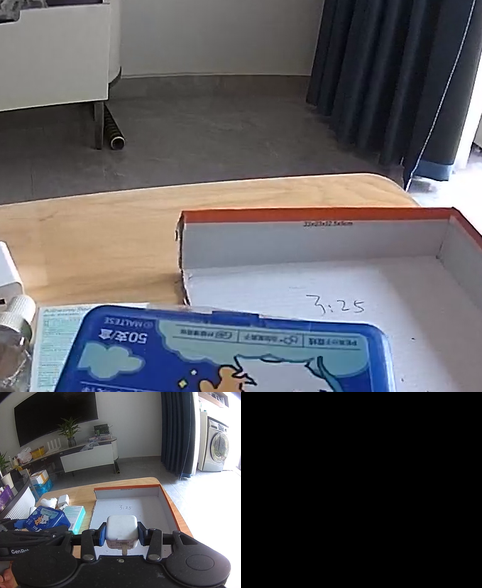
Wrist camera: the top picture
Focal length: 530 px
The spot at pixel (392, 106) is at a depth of 4.3ft.
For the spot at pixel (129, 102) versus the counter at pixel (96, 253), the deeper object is the spot at pixel (129, 102).
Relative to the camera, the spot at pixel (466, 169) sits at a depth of 4.9ft.
